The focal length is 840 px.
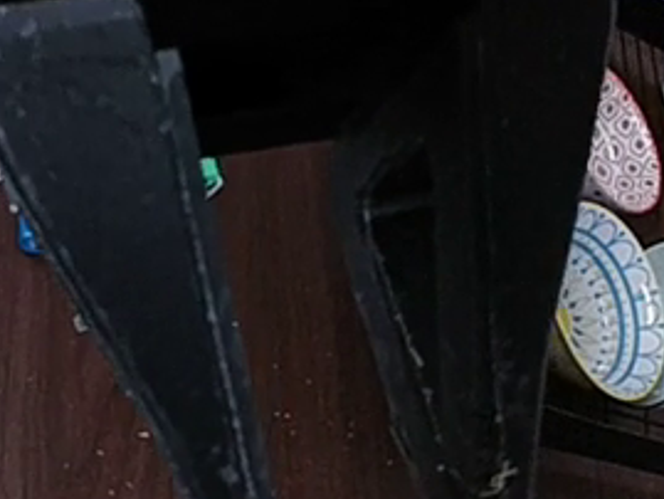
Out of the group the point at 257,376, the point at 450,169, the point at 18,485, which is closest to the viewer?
the point at 450,169

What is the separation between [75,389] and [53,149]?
0.364 m

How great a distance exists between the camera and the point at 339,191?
13.8 centimetres

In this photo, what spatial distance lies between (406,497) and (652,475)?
195 millimetres

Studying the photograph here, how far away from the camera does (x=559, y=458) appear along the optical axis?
50.9 centimetres

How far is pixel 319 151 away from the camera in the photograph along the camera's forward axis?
1.764 ft

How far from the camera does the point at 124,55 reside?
0.244ft

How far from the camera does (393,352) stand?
12.5 cm

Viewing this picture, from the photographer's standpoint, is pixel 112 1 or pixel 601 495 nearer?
pixel 112 1

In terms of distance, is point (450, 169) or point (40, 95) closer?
point (40, 95)

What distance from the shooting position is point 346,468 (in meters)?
0.452

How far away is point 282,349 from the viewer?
0.470 metres

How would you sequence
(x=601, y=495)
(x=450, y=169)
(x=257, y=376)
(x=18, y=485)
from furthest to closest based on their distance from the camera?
(x=601, y=495)
(x=257, y=376)
(x=18, y=485)
(x=450, y=169)

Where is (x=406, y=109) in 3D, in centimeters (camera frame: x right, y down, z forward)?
(1.0, -1.8, 10.8)

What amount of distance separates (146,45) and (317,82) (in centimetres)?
5.3

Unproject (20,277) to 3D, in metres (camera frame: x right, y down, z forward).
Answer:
(-0.166, 0.015, 0.426)

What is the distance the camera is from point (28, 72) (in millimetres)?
72

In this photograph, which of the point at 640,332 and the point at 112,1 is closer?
the point at 112,1

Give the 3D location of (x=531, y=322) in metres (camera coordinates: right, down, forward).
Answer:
(0.023, 0.008, 0.094)

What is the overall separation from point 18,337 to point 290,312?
0.155 metres

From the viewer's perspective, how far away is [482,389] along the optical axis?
9.6cm

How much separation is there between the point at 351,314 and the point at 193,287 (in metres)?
0.417

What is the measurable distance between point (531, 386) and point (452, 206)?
0.023 metres
